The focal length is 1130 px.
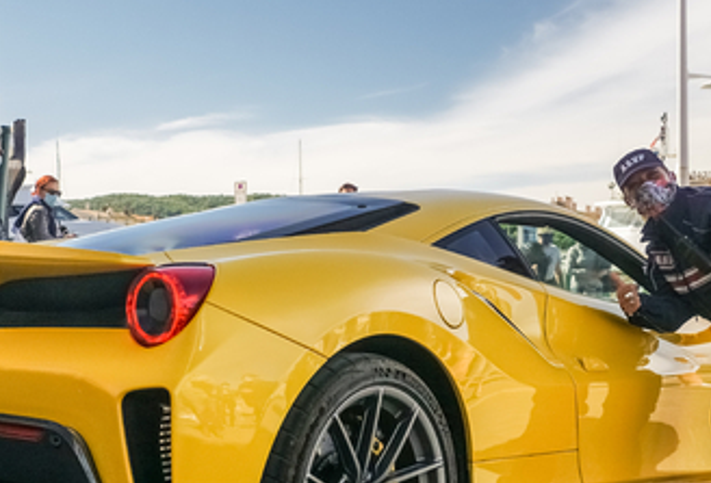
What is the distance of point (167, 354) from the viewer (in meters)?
2.54

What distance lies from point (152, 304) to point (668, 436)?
7.20 ft

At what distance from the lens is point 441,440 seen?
123 inches

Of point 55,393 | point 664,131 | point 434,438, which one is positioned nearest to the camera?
point 55,393

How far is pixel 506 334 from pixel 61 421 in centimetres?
141

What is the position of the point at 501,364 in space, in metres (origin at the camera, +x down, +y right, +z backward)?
(0.36, 0.43, -3.33)

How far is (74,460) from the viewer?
2.51m

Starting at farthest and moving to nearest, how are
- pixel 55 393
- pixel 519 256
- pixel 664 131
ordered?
pixel 664 131, pixel 519 256, pixel 55 393

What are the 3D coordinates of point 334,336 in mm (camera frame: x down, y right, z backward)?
(242, -53, -2853)

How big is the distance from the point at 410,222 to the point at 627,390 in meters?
0.97

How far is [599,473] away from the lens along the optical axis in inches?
144

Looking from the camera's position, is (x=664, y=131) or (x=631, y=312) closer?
(x=631, y=312)

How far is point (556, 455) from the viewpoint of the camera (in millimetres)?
3475

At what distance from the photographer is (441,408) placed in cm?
318

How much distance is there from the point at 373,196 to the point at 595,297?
0.87m

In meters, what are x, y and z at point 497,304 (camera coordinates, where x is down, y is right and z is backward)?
(0.19, 0.42, -3.42)

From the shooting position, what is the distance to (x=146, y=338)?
2552 mm

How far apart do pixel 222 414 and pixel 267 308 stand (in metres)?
0.30

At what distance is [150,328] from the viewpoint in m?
2.57

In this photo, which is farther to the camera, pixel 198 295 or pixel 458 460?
pixel 458 460

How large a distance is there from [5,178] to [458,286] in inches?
281

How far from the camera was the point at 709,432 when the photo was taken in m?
4.28

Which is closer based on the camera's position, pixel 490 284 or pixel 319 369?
pixel 319 369
